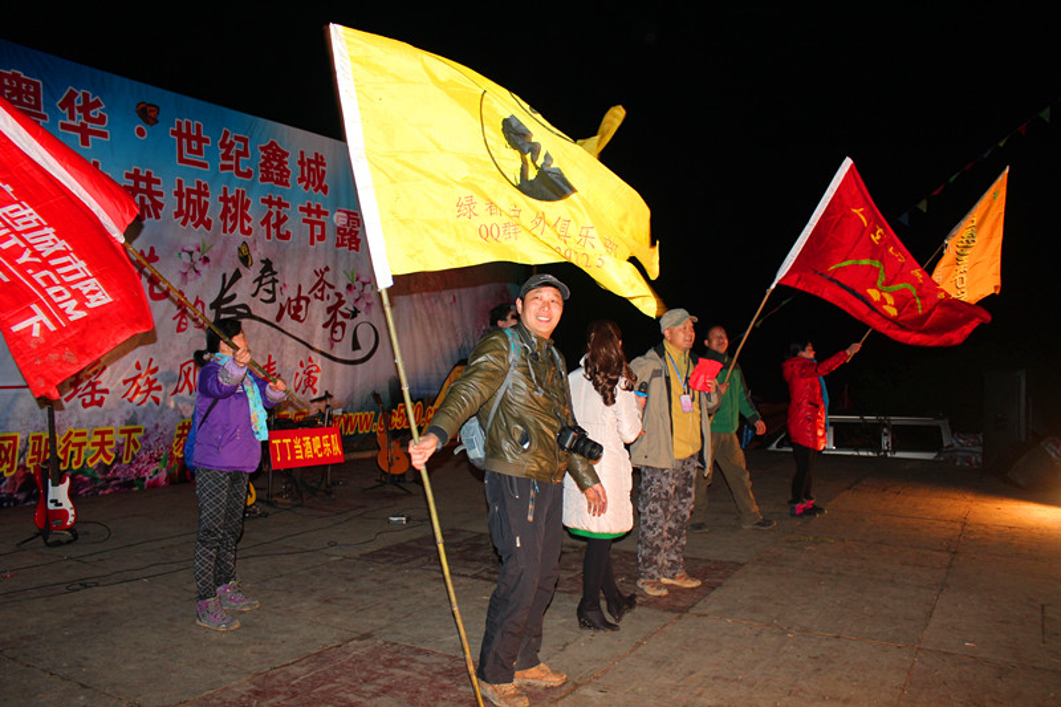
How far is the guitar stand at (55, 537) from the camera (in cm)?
709.0
